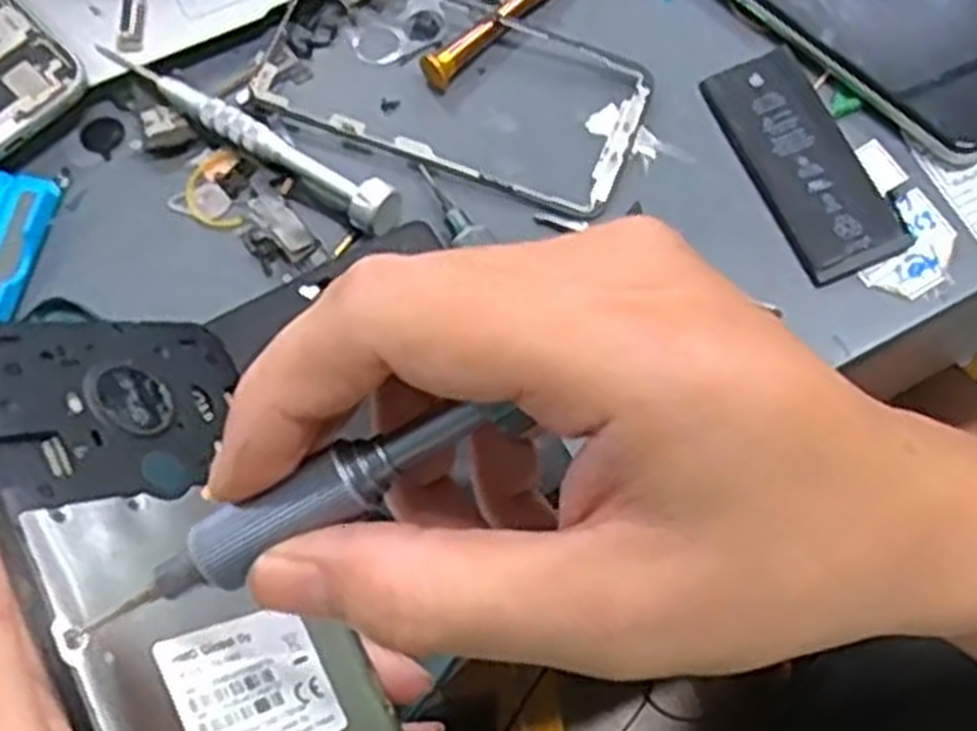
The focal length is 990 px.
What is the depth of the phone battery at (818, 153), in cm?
36.3
